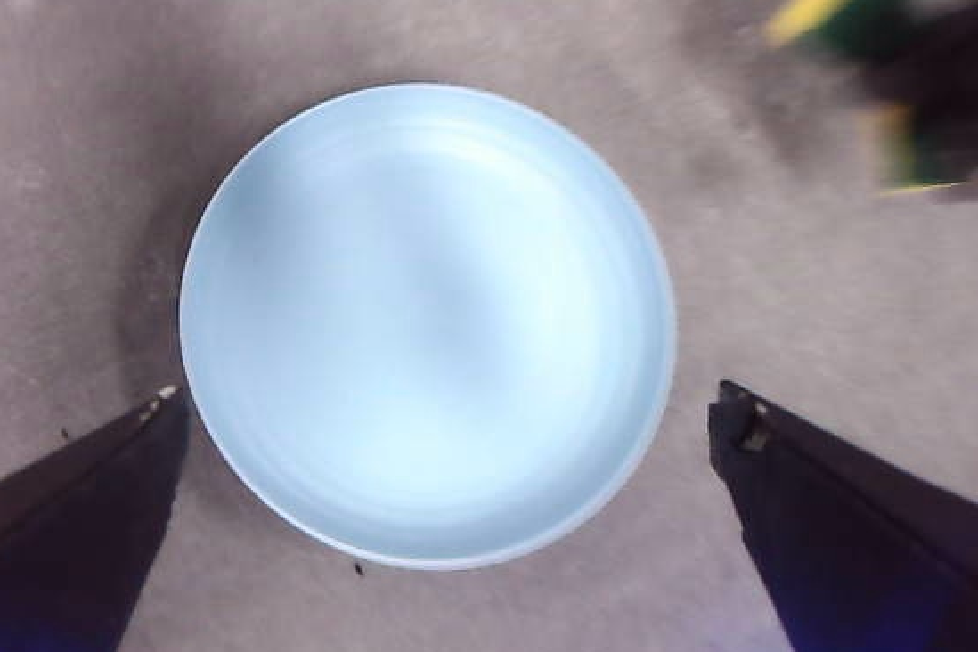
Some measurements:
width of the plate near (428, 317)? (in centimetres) 20.5
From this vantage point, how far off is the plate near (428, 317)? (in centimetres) 34.8
